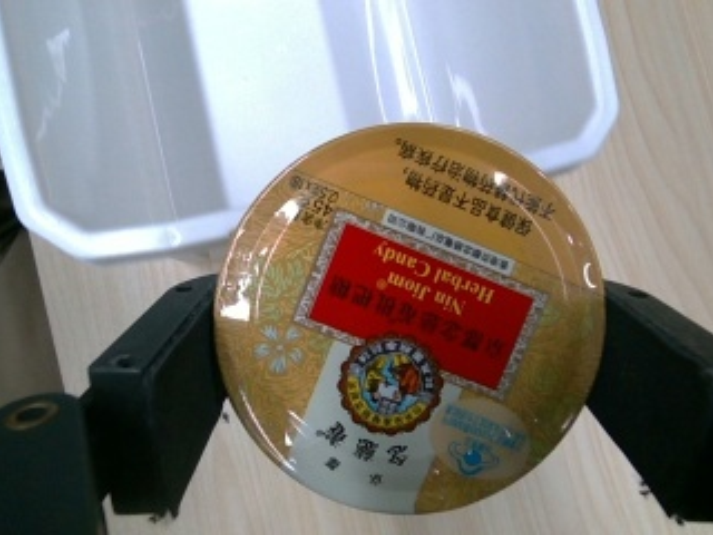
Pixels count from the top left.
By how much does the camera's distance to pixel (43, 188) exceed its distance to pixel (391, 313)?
0.04 metres

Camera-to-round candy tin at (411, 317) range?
0.08 metres

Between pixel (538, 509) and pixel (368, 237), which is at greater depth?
pixel (538, 509)

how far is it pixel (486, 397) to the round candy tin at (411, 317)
0.02 metres

